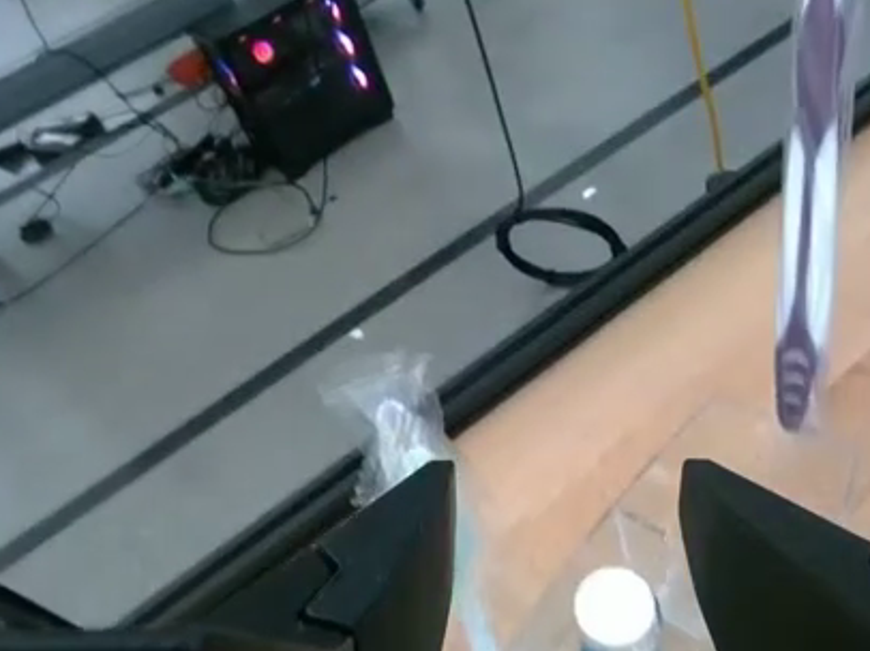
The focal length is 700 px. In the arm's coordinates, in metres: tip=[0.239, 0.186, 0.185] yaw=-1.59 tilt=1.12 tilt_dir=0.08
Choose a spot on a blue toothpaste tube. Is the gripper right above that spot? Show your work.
Blue toothpaste tube: pixel (613, 626)
Going straight down, the gripper lands: below the image
Offset right in the image ≈ 0.001 m
Offset up in the image ≈ 0.016 m
Image right, in the arm's axes = (cos(yaw), sin(yaw)) = (cos(-1.59), sin(-1.59)) = (-0.019, -1.000)
Image up, in the arm's axes = (-sin(yaw), cos(yaw)) = (1.000, -0.019)
Move = offset right × image right + offset up × image up = 0.001 × (-0.019, -1.000) + 0.016 × (1.000, -0.019) = (0.016, -0.001) m
Target = tip + move = (0.239, 0.186) + (0.016, -0.001) = (0.255, 0.185) m
Distance to move = √(0.016² + (-0.001)²) = 0.016 m
Lined up (within 0.02 m)? 0.016 < 0.02, so yes
